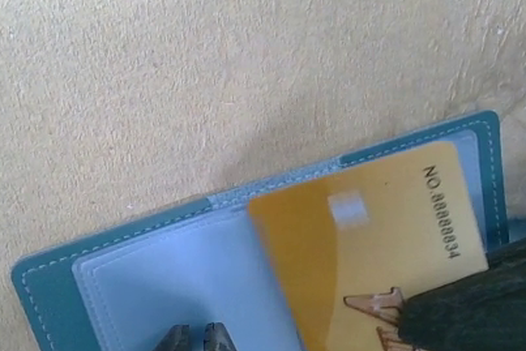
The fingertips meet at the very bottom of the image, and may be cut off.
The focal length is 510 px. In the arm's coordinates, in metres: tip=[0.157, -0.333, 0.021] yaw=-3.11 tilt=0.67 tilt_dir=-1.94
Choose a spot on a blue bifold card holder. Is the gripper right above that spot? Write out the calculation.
Blue bifold card holder: at (103, 294)
Where the gripper would land: (188, 324)
Offset right in the picture ≈ -0.026 m
Offset up in the picture ≈ 0.014 m
Picture right, in the arm's axes = (cos(yaw), sin(yaw)) = (cos(-3.11), sin(-3.11)) = (-1.000, -0.032)
Picture up, in the arm's axes = (-sin(yaw), cos(yaw)) = (0.032, -1.000)
Move = offset right × picture right + offset up × picture up = -0.026 × (-1.000, -0.032) + 0.014 × (0.032, -1.000) = (0.026, -0.013) m
Target = tip + move = (0.157, -0.333) + (0.026, -0.013) = (0.183, -0.346) m
Distance to move = √(0.026² + (-0.013)²) = 0.029 m
Lined up (within 0.02 m)? 0.029 ≥ 0.02, so no
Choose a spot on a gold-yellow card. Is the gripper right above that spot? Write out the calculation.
Gold-yellow card: at (370, 235)
Where the gripper would land: (188, 324)
Offset right in the picture ≈ 0.037 m
Offset up in the picture ≈ 0.033 m
Picture right, in the arm's axes = (cos(yaw), sin(yaw)) = (cos(-3.11), sin(-3.11)) = (-1.000, -0.032)
Picture up, in the arm's axes = (-sin(yaw), cos(yaw)) = (0.032, -1.000)
Move = offset right × picture right + offset up × picture up = 0.037 × (-1.000, -0.032) + 0.033 × (0.032, -1.000) = (-0.036, -0.034) m
Target = tip + move = (0.157, -0.333) + (-0.036, -0.034) = (0.121, -0.367) m
Distance to move = √((-0.036)² + (-0.034)²) = 0.050 m
Lined up (within 0.02 m)? 0.050 ≥ 0.02, so no
